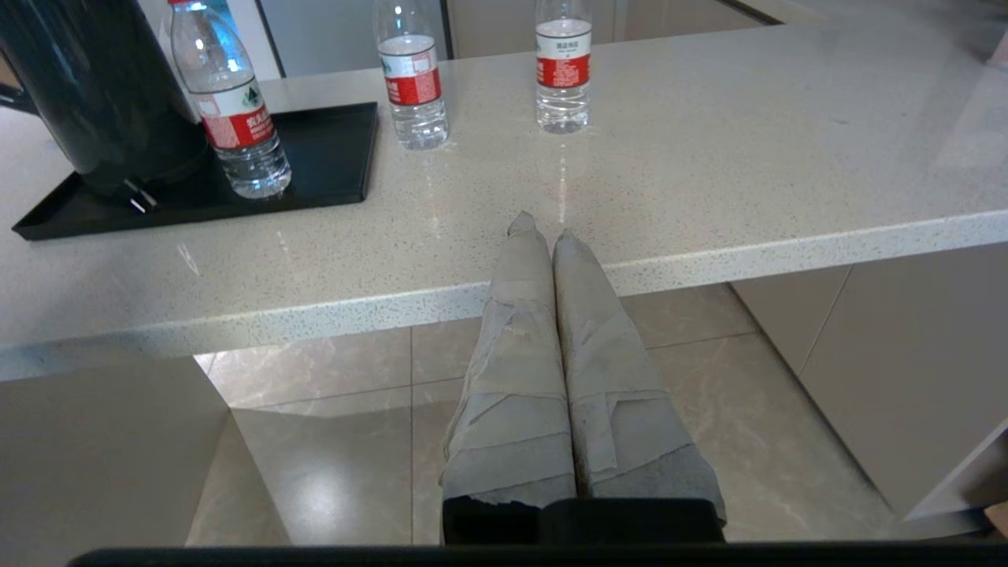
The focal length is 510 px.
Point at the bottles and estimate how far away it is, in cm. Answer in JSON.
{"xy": [235, 111], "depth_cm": 48.7}
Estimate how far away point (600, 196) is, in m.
0.522
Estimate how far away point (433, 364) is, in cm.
145.6
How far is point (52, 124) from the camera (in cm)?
52.3
